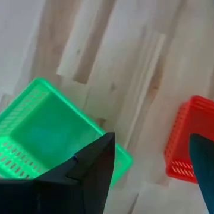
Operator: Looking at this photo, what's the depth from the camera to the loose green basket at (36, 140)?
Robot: From the viewpoint of this photo, the loose green basket at (36, 140) is 295 mm away.
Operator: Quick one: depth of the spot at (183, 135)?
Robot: From the lens, the spot at (183, 135) is about 300 mm away.
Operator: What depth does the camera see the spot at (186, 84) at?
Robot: From where the picture was taken, the spot at (186, 84) is about 300 mm away.
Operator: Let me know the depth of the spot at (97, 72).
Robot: The depth of the spot at (97, 72) is 292 mm.
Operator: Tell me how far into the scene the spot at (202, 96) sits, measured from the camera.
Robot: Seen from the camera, the spot at (202, 96) lies at a depth of 303 mm.
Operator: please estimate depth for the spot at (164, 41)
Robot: The picture puts the spot at (164, 41) at a depth of 293 mm.
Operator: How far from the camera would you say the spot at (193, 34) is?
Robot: The depth at the spot at (193, 34) is 294 mm.
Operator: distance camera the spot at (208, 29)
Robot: The depth at the spot at (208, 29) is 295 mm.
